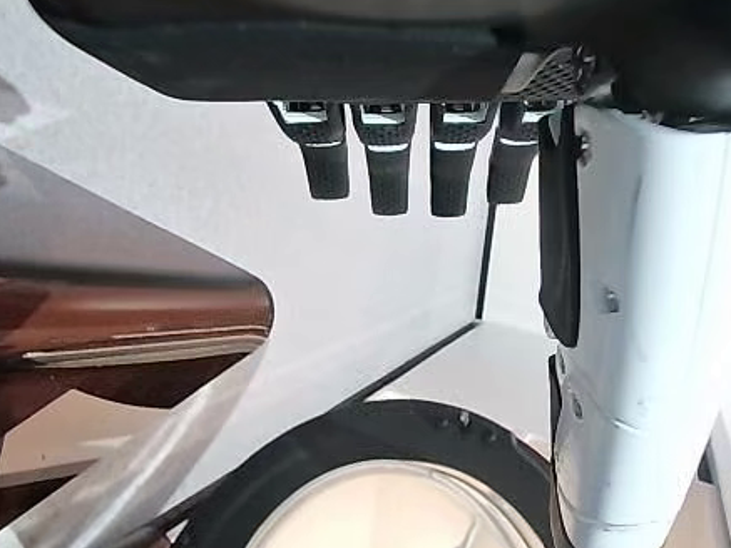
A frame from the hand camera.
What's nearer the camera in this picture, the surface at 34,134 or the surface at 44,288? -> the surface at 44,288
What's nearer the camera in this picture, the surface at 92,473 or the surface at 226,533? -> the surface at 226,533
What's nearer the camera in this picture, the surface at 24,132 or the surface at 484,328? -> the surface at 24,132
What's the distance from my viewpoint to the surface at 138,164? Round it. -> 66cm
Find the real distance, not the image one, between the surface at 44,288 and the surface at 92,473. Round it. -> 54cm
